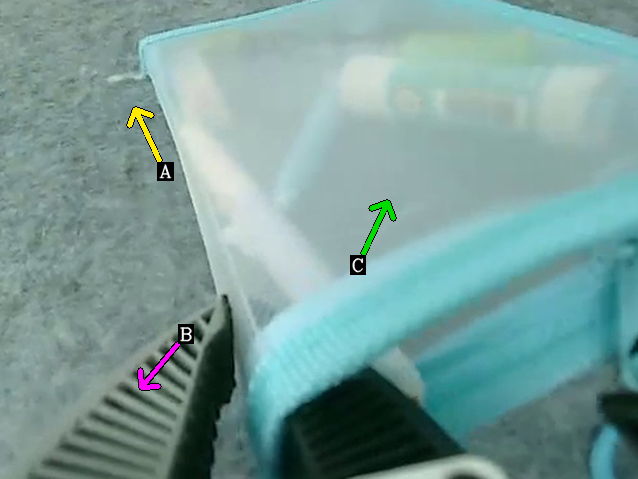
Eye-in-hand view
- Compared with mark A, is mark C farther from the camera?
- nope
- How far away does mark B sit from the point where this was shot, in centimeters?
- 9.5 cm
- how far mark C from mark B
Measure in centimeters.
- 11.0 cm
